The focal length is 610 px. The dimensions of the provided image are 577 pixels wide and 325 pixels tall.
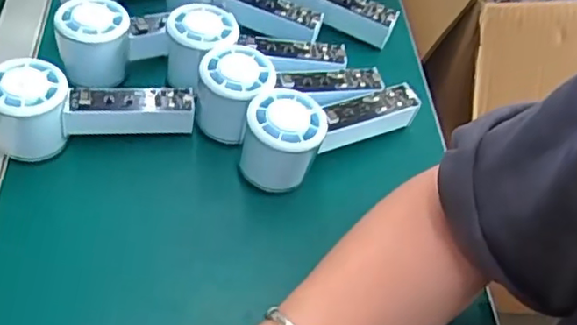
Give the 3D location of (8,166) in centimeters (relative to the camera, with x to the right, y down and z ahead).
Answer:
(-21.3, 0.3, 46.0)

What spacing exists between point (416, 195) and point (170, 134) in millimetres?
211

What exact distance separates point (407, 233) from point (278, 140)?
4.46 inches

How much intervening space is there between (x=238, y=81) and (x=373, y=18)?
18.3 cm

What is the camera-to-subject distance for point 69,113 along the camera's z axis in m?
0.453

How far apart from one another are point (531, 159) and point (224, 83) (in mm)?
230

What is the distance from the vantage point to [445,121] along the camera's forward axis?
2.415 ft

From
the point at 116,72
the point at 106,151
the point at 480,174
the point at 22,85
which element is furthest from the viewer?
the point at 116,72

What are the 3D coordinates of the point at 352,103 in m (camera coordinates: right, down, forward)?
(0.051, -0.047, 0.491)

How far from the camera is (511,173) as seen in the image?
0.319 m

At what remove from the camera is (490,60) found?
2.045ft

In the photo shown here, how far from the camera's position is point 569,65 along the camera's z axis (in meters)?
0.637

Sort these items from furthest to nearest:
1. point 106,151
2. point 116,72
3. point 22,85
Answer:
point 116,72
point 106,151
point 22,85

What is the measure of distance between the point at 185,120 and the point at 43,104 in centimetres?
10.7

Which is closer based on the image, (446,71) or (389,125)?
(389,125)

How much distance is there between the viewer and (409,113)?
514 millimetres

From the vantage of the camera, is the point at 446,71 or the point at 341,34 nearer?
the point at 341,34

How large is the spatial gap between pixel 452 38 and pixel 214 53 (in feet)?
0.925

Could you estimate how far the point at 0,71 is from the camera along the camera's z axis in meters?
0.442

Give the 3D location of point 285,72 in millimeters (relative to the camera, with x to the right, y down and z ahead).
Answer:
(-3, -74, 500)

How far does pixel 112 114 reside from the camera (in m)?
0.465

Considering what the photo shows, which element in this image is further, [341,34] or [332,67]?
[341,34]

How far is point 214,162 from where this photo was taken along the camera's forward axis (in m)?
0.503
